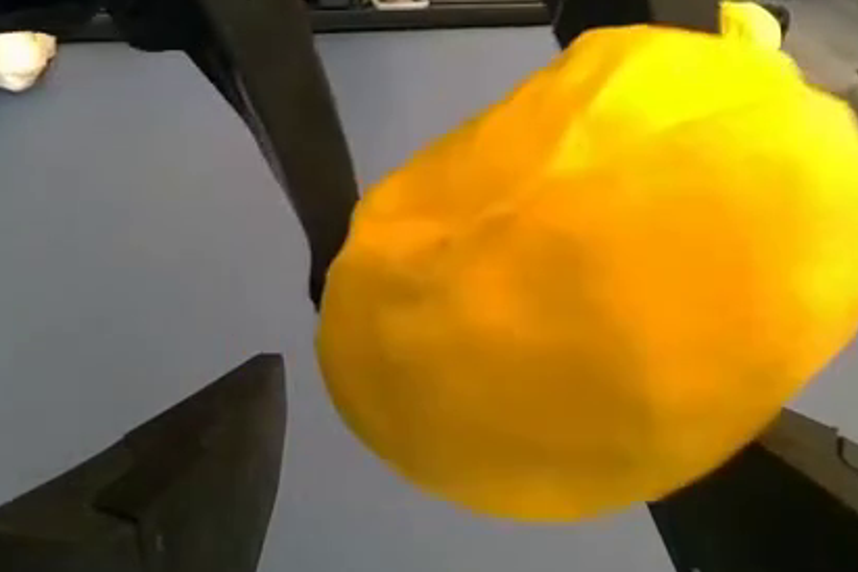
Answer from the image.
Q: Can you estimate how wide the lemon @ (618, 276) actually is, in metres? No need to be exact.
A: 0.06 m
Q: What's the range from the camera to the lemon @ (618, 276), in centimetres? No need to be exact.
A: 6 cm
